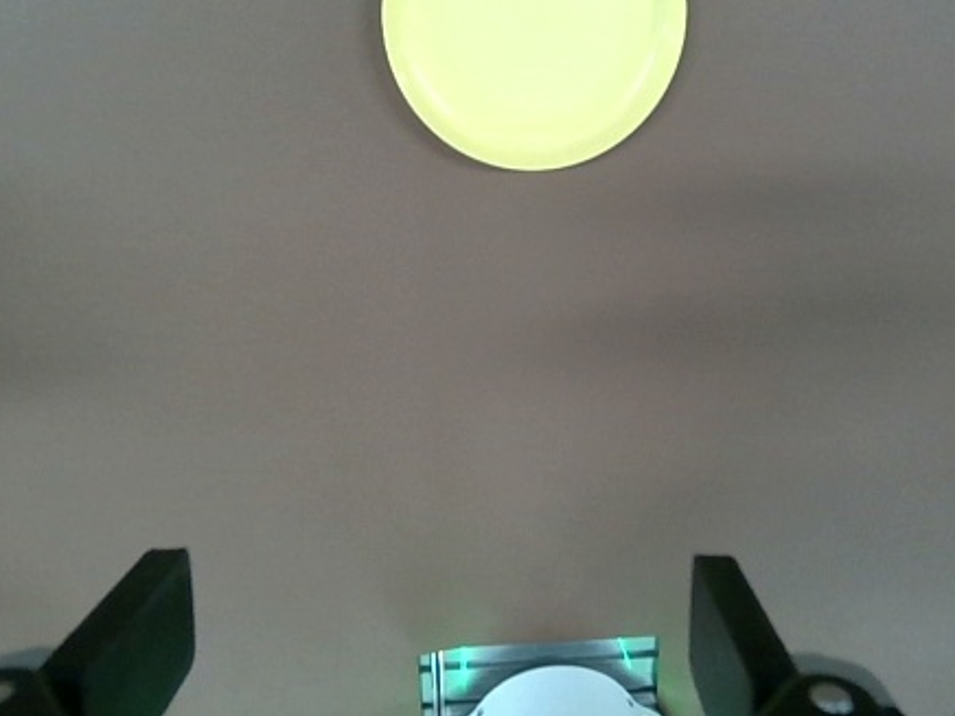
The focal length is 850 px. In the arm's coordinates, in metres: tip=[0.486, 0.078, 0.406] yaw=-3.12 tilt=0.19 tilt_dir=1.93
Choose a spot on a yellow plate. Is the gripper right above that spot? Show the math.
Yellow plate: at (535, 12)
Spot straight below the gripper: (444, 178)
Error right in the image ~ 0.059 m
Error up in the image ~ 0.104 m
Image right, in the arm's axes = (cos(yaw), sin(yaw)) = (cos(-3.12), sin(-3.12)) = (-1.000, -0.022)
Image up, in the arm's axes = (-sin(yaw), cos(yaw)) = (0.022, -1.000)
Move = error right * image right + error up * image up = 0.059 * (-1.000, -0.022) + 0.104 * (0.022, -1.000) = (-0.057, -0.105) m
Target = tip + move = (0.486, 0.078) + (-0.057, -0.105) = (0.429, -0.027) m
Length of the move = sqrt((-0.057)**2 + (-0.105)**2) = 0.119 m
Lined up (within 0.02 m)? 0.119 >= 0.02, so no
